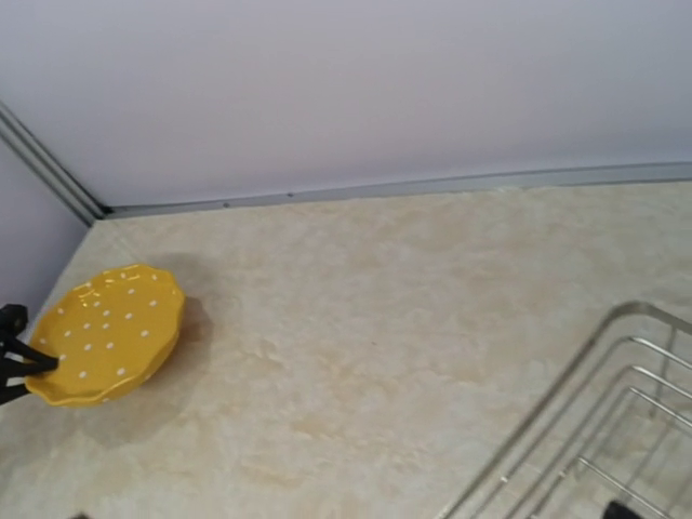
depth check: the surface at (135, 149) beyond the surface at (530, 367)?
Yep
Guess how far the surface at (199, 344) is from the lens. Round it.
Approx. 0.59 m
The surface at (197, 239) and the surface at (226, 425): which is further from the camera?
The surface at (197, 239)
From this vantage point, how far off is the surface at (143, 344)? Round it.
Approx. 0.55 m
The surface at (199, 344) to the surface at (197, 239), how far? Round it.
Approx. 0.17 m
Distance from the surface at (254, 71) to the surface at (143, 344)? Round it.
Approx. 0.31 m
